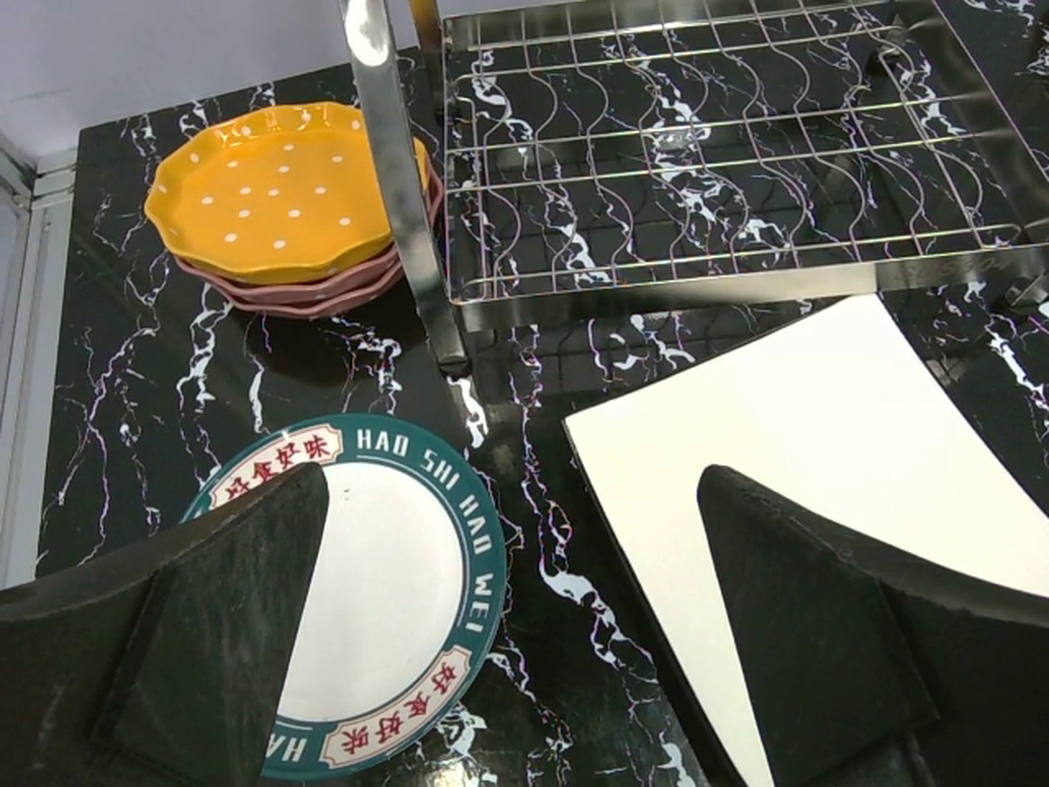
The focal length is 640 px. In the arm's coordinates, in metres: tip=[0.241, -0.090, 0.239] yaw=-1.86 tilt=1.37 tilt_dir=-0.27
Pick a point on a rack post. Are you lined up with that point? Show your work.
Rack post: pixel (402, 181)
Where the gripper would land if it went straight down: (558, 636)
Offset right in the image ≈ -0.065 m
Offset up in the image ≈ 0.181 m
Image right, in the arm's axes = (cos(yaw), sin(yaw)) = (cos(-1.86), sin(-1.86)) = (-0.285, -0.958)
Image up, in the arm's axes = (-sin(yaw), cos(yaw)) = (0.958, -0.285)
Move = offset right × image right + offset up × image up = -0.065 × (-0.285, -0.958) + 0.181 × (0.958, -0.285) = (0.192, 0.011) m
Goal = tip + move = (0.241, -0.090) + (0.192, 0.011) = (0.433, -0.079) m
Distance to move = √(0.192² + 0.011²) = 0.192 m
Lined up (within 0.02 m)? 0.192 ≥ 0.02, so no
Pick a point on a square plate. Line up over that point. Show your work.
Square plate: pixel (820, 443)
Where the gripper would land if it went straight down: (558, 636)
Offset right in the image ≈ 0.151 m
Offset up in the image ≈ 0.097 m
Image right, in the arm's axes = (cos(yaw), sin(yaw)) = (cos(-1.86), sin(-1.86)) = (-0.285, -0.958)
Image up, in the arm's axes = (-sin(yaw), cos(yaw)) = (0.958, -0.285)
Move = offset right × image right + offset up × image up = 0.151 × (-0.285, -0.958) + 0.097 × (0.958, -0.285) = (0.050, -0.172) m
Goal = tip + move = (0.241, -0.090) + (0.050, -0.172) = (0.291, -0.262) m
Distance to move = √(0.050² + (-0.172)²) = 0.179 m
Lined up to begin with (within 0.02 m)? 0.179 ≥ 0.02, so no
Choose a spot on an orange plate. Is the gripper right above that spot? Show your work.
Orange plate: pixel (279, 189)
Where the gripper would land if it went straight down: (558, 636)
Offset right in the image ≈ -0.198 m
Offset up in the image ≈ 0.304 m
Image right, in the arm's axes = (cos(yaw), sin(yaw)) = (cos(-1.86), sin(-1.86)) = (-0.285, -0.958)
Image up, in the arm's axes = (-sin(yaw), cos(yaw)) = (0.958, -0.285)
Move = offset right × image right + offset up × image up = -0.198 × (-0.285, -0.958) + 0.304 × (0.958, -0.285) = (0.348, 0.103) m
Goal = tip + move = (0.241, -0.090) + (0.348, 0.103) = (0.589, 0.013) m
Distance to move = √(0.348² + 0.103²) = 0.363 m
Lined up (within 0.02 m)? 0.363 ≥ 0.02, so no
